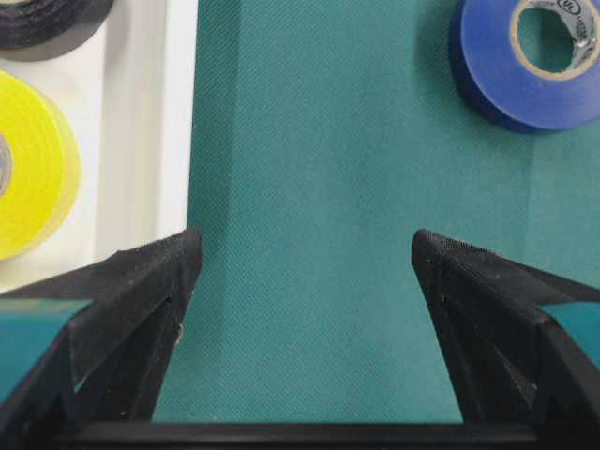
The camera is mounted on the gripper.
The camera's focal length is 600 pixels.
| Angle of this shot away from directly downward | 4° |
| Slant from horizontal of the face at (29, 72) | 0° |
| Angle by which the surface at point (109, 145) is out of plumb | 89° |
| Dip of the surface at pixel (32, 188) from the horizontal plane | 4° |
